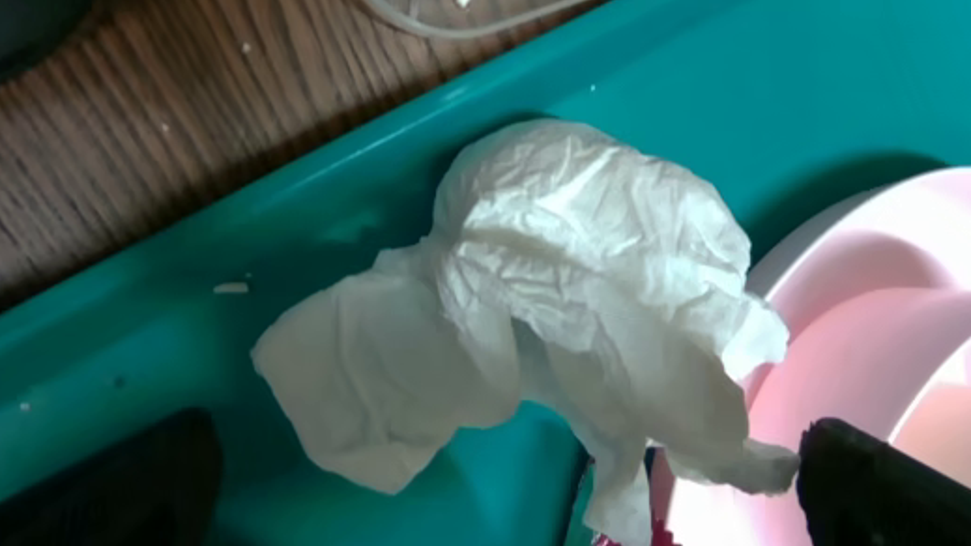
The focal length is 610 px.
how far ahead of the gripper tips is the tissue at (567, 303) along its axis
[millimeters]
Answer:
14 mm
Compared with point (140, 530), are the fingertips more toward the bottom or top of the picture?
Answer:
Top
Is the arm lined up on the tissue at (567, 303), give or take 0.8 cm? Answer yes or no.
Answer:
No
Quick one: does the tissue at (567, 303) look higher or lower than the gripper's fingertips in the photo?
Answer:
Higher
